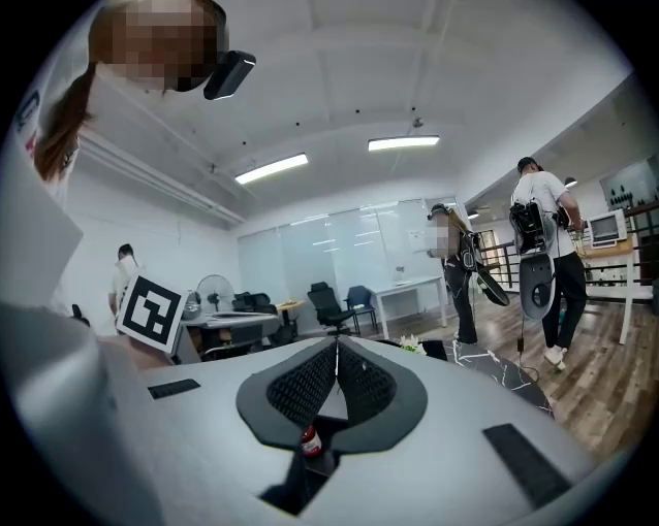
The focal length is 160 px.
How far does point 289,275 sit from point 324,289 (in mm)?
811

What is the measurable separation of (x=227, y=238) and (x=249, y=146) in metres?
2.131

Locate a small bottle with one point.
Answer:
[310, 440]

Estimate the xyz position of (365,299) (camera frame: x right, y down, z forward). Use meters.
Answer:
(0.657, 0.682, 2.792)

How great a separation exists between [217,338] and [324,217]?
3235mm

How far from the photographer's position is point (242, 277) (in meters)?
3.364

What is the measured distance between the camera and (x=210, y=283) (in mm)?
2380

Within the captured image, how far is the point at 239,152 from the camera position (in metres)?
2.396

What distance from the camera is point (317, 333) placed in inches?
112.73

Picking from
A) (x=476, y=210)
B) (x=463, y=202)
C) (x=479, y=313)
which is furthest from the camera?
(x=476, y=210)

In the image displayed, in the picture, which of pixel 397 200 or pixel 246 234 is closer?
pixel 397 200

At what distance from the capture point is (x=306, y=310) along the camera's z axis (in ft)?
9.957

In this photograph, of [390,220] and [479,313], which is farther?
[390,220]

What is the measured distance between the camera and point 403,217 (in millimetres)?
2990

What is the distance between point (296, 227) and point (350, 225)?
44.98 inches

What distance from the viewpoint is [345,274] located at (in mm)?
3060

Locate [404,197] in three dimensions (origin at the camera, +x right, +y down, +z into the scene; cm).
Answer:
(161.2, -142.9, 301.1)

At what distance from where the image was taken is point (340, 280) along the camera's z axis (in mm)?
3064
